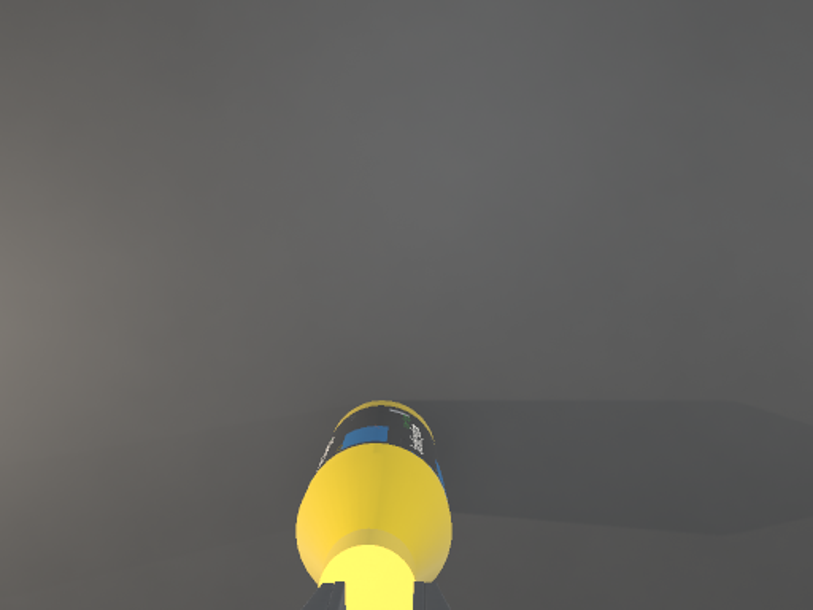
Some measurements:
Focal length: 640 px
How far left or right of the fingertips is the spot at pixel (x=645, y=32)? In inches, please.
right: 5.1 inches

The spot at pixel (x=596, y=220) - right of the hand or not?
yes

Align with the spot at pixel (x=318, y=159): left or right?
left

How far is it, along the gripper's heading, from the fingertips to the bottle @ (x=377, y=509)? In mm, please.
89 millimetres

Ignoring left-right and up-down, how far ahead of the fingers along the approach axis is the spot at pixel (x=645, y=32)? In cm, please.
24.1 centimetres

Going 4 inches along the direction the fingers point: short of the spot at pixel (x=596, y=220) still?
yes

